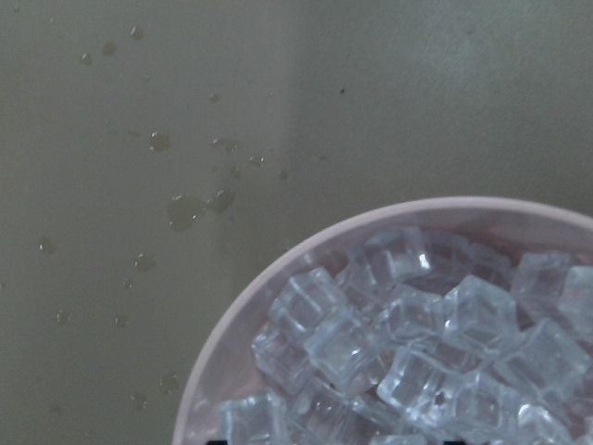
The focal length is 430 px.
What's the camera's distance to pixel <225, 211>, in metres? about 0.251 m
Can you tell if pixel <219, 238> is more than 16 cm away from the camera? yes
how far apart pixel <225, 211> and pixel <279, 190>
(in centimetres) about 3.4 cm
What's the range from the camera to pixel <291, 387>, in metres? about 0.178 m
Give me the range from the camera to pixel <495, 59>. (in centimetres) about 22.7 cm
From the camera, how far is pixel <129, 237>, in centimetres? about 26.1 cm
